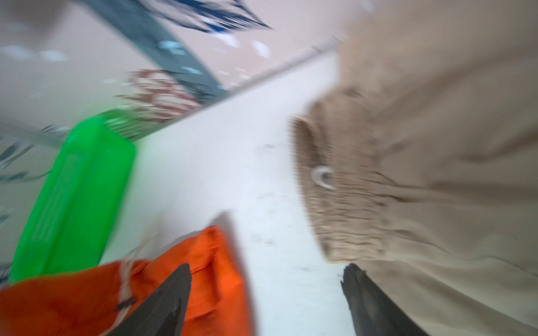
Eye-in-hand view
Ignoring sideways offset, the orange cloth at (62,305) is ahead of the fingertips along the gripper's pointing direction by 0.09 m.
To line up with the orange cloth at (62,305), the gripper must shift left.
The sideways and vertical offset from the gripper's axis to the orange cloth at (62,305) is 0.27 m to the left and 0.18 m down.
